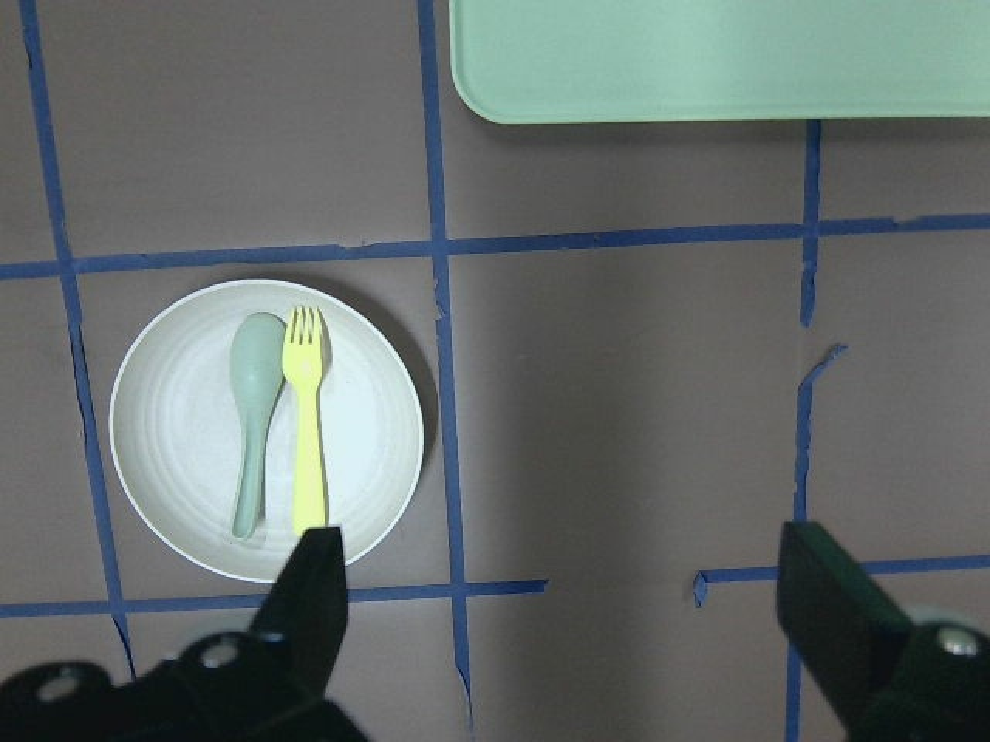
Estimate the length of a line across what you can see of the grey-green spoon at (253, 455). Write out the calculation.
Actual size ≈ 15.1 cm
Opposite edges: (251, 534), (258, 315)
Apparent size = √((258 - 251)² + (534 - 315)²) = 219 px
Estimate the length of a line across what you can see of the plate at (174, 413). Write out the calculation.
Actual size ≈ 20.2 cm
Opposite edges: (115, 462), (415, 394)
Apparent size = √((415 - 115)² + (462 - 394)²) = 308 px
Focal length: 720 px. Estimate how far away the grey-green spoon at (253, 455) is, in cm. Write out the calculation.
Depth = focal length × actual size / apparent size = 720 × 15.1 / 219 = 49.6 cm
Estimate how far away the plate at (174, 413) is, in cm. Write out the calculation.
Depth = focal length × actual size / apparent size = 720 × 20.2 / 308 = 47.2 cm
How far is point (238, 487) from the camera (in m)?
0.488
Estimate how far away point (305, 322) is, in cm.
46.6
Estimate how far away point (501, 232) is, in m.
0.465
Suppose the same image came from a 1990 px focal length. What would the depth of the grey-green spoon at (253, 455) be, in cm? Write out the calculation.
Depth = focal length × actual size / apparent size = 1990 × 15.1 / 219 = 137.2 cm
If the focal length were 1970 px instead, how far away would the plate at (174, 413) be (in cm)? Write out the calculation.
Depth = focal length × actual size / apparent size = 1970 × 20.2 / 308 = 129.2 cm
